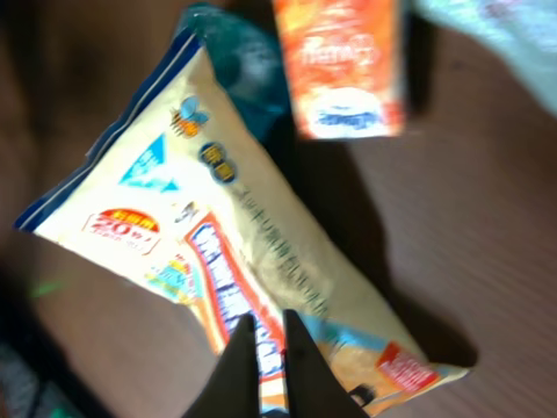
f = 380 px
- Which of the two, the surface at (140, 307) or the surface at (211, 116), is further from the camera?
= surface at (140, 307)
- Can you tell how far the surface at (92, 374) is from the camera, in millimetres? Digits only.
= 326
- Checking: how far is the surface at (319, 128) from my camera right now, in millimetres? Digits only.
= 180
